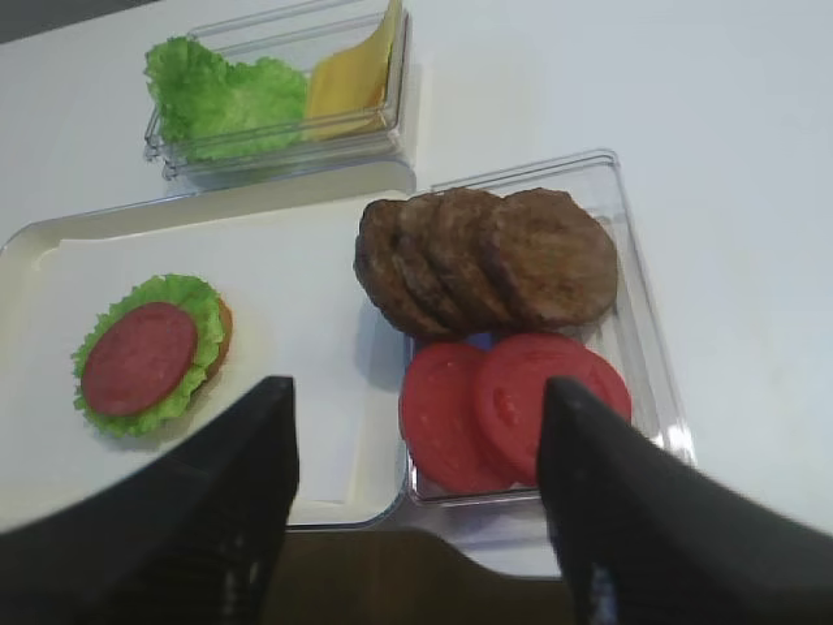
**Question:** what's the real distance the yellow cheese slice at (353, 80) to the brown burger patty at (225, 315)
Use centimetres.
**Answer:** 19.8 centimeters

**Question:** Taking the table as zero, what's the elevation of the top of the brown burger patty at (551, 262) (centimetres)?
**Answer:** 6.7 centimeters

